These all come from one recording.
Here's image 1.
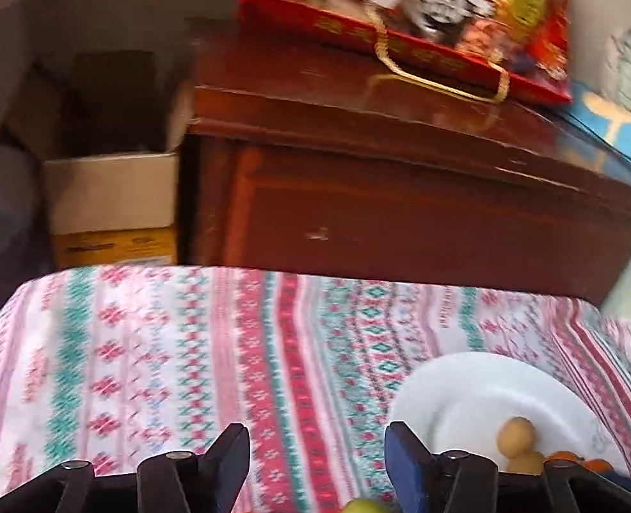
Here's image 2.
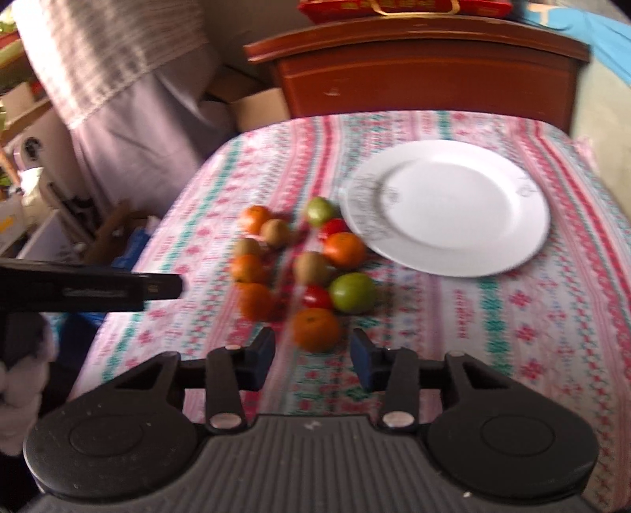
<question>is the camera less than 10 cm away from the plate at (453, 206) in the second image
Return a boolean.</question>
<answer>false</answer>
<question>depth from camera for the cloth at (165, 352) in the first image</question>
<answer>The cloth at (165, 352) in the first image sits about 30.8 cm away.</answer>
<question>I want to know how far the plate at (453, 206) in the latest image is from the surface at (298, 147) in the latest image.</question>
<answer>It comes to 23.9 cm.</answer>
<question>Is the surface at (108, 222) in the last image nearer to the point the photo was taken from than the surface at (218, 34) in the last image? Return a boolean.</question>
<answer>true</answer>
